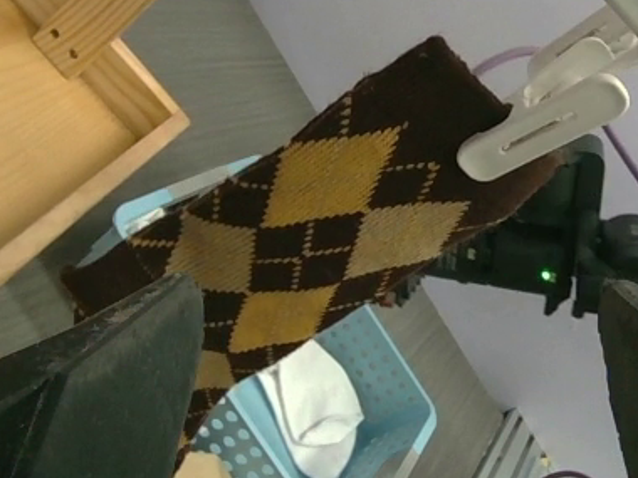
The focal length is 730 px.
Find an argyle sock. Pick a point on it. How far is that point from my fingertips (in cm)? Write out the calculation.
Where the fingertips would meet: at (397, 281), depth ~ 14.9 cm
Argyle sock: at (338, 215), depth ~ 24.5 cm
Forward = object depth - fingertip depth = 24.5 - 14.9 = 9.6 cm
Right of the fingertips ~ -2.1 cm
Down from the fingertips ~ -1.1 cm
Distance = sqrt(forward**2 + right**2 + down**2) = sqrt(9.6**2 + (-2.1)**2 + (-1.1)**2) = 9.9 cm
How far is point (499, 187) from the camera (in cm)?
23.1
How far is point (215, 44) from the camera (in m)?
0.858
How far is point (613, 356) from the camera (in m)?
0.135
